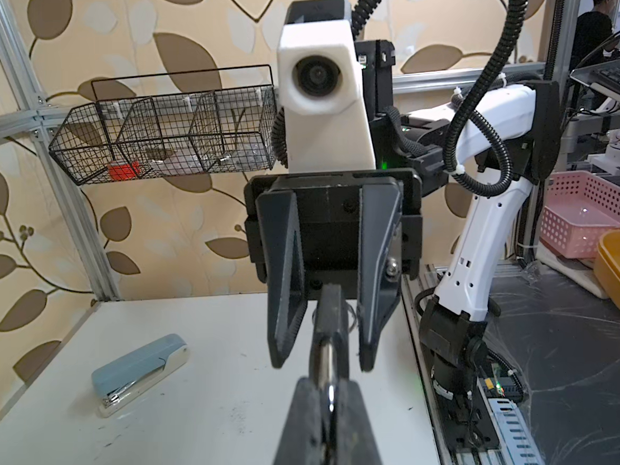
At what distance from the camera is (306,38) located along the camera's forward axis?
0.473 ft

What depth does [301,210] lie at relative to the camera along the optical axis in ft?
0.630

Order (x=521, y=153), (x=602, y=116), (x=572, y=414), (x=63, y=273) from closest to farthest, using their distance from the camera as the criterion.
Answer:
(x=521, y=153) → (x=572, y=414) → (x=602, y=116) → (x=63, y=273)

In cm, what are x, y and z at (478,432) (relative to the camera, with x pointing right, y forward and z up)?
(23.5, 49.7, -25.6)

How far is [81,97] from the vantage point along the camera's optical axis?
72.9 cm

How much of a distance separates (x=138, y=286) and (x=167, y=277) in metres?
0.086

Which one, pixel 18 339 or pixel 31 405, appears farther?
pixel 18 339

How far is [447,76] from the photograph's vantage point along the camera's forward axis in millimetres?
626

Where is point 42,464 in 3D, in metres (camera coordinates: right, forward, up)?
(-0.390, 0.570, -0.315)

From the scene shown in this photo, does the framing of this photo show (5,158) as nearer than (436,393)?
No

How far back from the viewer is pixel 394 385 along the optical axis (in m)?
0.590

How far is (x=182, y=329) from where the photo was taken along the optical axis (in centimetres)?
76.8

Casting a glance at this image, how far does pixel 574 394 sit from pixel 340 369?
605 mm

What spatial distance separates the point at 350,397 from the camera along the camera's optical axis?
8.8 cm

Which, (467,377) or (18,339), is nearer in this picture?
(467,377)

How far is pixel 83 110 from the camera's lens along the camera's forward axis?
28.50 inches

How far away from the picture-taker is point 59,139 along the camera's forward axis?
0.759 m

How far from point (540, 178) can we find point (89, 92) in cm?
82.4

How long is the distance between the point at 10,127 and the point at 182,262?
16.46 inches

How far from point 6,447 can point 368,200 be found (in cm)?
73.2

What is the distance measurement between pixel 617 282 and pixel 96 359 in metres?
0.990

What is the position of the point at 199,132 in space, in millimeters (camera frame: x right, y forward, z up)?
(-222, 713, 192)

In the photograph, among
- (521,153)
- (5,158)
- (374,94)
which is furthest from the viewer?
(5,158)
